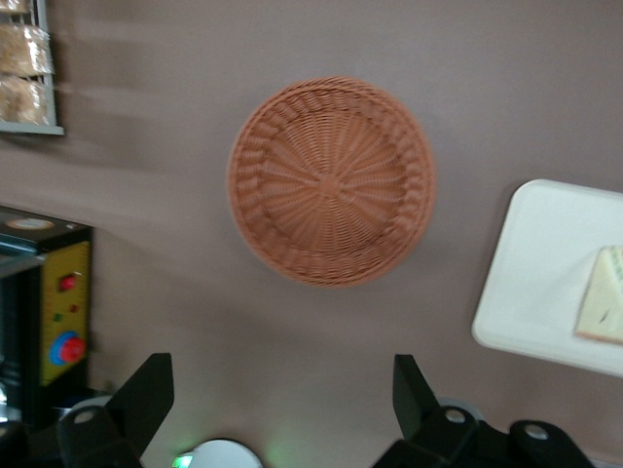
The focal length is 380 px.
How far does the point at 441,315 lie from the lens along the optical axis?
0.605 m

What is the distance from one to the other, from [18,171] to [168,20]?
1.228ft

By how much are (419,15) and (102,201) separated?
57.5 cm

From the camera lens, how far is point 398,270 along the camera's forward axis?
1.961 feet

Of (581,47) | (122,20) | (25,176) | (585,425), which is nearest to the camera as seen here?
(581,47)

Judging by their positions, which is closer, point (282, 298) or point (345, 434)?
point (282, 298)

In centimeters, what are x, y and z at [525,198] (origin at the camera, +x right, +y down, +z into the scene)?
(30.6, -5.9, 54.5)

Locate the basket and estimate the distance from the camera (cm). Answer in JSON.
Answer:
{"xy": [331, 181], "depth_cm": 56.8}

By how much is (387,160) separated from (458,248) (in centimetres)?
17.4

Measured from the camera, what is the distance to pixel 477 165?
0.545 meters

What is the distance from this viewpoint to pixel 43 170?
0.645 meters

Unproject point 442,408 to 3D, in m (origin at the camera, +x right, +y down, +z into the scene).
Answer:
(0.038, 0.049, 0.110)

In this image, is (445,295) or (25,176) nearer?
(445,295)

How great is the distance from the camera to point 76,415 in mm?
104

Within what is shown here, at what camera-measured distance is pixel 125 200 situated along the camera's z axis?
2.089 ft

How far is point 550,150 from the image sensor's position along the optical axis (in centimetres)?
52.8

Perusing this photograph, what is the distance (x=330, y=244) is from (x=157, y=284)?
1.050 ft

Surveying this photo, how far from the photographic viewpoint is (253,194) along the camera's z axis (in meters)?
0.576
